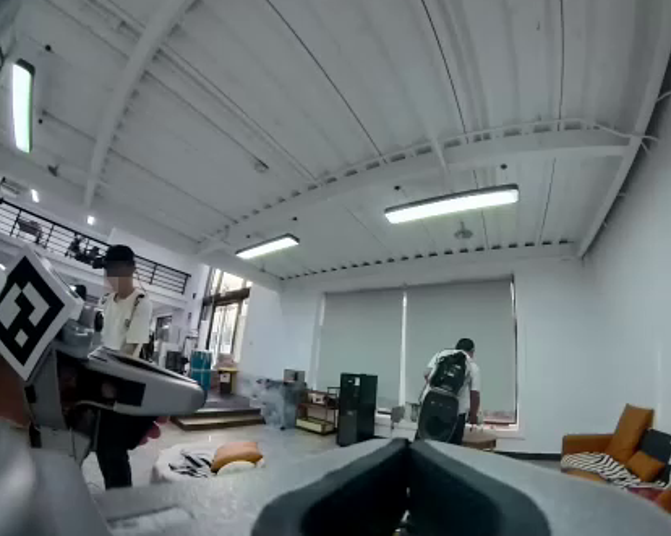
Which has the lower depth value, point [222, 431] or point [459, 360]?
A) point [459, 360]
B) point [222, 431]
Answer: A)
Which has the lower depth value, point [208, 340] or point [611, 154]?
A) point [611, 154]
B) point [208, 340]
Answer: A)
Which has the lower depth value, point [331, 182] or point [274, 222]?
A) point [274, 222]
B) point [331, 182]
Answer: B)
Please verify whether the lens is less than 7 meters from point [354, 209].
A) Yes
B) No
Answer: A)
